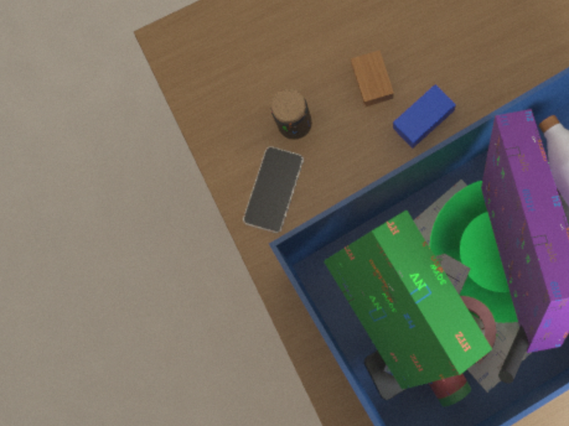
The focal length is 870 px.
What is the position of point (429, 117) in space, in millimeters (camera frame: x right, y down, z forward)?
(249, -165, 1485)

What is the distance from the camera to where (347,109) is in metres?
1.544

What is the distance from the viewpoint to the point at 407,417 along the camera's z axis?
1.425 meters

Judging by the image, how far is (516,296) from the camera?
124.2 centimetres

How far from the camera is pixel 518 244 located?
45.87 inches

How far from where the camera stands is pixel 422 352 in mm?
1172

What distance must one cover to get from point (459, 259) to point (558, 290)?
0.411 meters

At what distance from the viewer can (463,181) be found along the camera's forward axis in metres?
1.491

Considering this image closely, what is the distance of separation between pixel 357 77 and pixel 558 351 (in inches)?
22.82

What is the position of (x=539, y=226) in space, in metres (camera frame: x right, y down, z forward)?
(0.326, 0.017, 1.091)

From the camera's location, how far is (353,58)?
1530mm

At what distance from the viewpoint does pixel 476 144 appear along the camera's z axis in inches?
55.12

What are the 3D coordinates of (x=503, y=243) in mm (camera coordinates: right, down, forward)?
(322, 45, 1262)

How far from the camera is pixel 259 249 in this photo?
4.966ft
